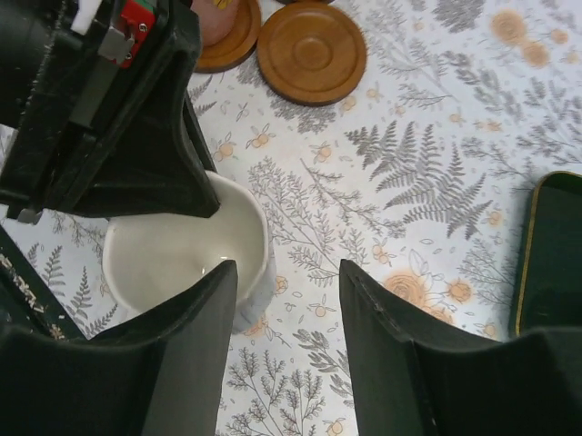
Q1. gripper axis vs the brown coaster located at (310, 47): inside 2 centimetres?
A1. no

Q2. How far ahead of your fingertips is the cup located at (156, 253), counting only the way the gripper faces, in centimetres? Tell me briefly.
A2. The axial distance from the jaws to the cup located at (156, 253) is 3.5 centimetres.

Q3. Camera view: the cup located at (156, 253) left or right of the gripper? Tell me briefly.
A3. Measured against the claw, the cup located at (156, 253) lies left.

